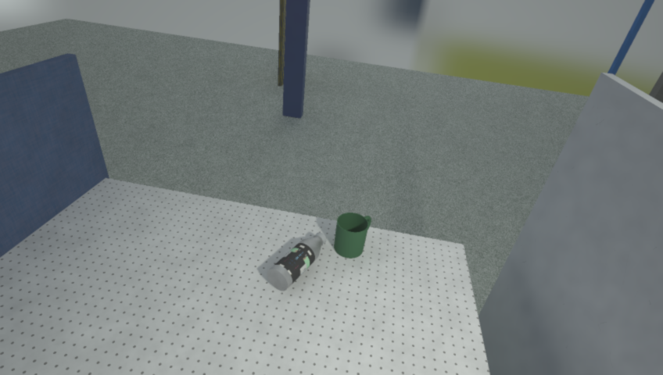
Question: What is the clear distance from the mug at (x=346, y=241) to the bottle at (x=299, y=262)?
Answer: Approx. 20 mm

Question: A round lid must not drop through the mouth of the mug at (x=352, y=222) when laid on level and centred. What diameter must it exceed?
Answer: Approx. 70 mm

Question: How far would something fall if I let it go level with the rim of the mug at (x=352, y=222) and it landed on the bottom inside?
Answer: Approx. 77 mm

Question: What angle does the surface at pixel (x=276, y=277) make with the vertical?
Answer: Approx. 0°

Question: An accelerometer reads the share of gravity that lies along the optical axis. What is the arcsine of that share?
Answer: Approx. 33°

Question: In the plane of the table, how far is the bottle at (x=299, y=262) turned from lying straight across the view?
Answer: Approx. 58°

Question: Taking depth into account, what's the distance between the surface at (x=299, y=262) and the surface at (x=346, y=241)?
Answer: Approx. 124 mm

